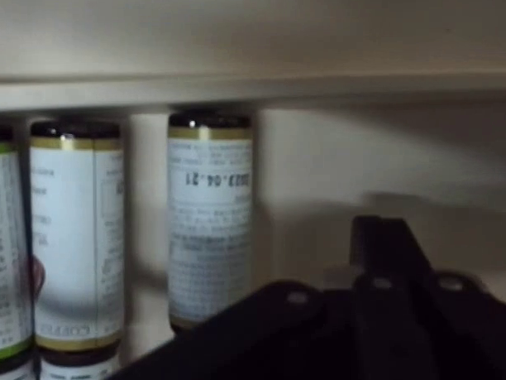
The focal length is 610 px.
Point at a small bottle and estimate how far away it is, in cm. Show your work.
Pixel: (209, 135)
Opposite edges: (169, 221), (250, 221)
Apparent size = 250 - 169 = 81 px
Real size ≈ 2.3 cm
Depth = focal length × real size / apparent size = 610 × 2.3 / 81 = 17.3 cm
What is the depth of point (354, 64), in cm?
18.9
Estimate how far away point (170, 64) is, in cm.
17.7
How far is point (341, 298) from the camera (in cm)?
13.1
